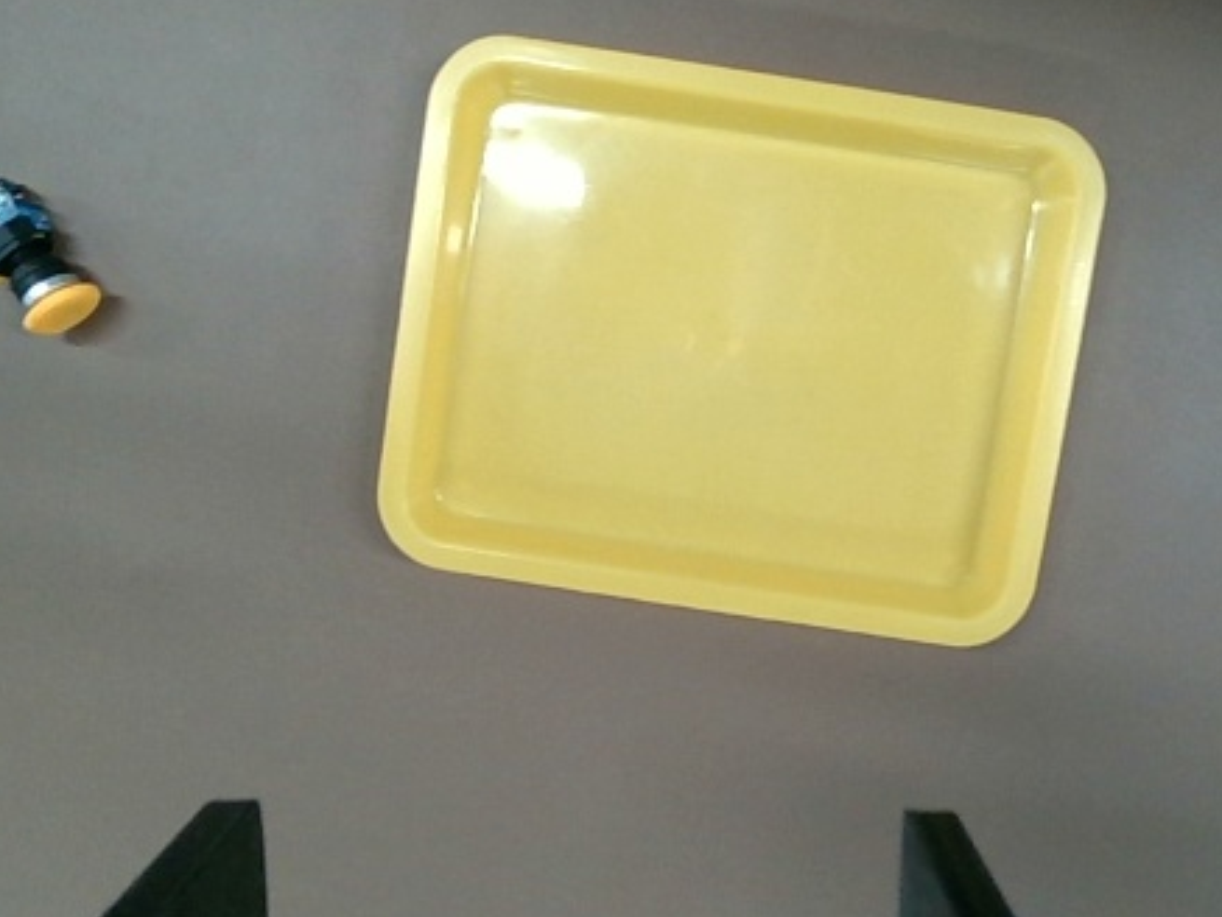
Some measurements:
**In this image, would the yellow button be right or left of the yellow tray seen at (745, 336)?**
Left

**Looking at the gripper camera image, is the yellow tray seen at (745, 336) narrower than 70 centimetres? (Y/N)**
Y

